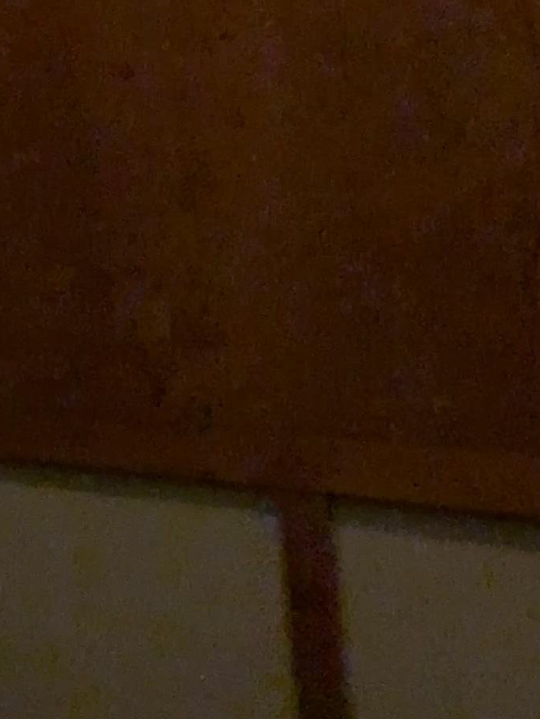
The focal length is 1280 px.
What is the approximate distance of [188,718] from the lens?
8.53ft

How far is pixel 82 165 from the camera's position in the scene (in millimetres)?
2491

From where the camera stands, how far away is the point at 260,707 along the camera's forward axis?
2.47 meters

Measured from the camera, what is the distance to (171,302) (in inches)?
94.8

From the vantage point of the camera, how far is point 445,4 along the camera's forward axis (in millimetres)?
1951

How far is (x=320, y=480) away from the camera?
2.27 m

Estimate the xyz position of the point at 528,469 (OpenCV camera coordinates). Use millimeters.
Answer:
(398, 169, 2007)

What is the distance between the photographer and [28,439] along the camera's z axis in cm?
274

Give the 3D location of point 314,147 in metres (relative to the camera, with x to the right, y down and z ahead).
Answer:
(0.07, -0.36, 2.15)

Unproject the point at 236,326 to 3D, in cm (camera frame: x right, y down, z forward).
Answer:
(-6, -6, 232)

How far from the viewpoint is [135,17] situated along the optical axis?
7.68ft

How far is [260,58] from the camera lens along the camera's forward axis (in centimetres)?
218
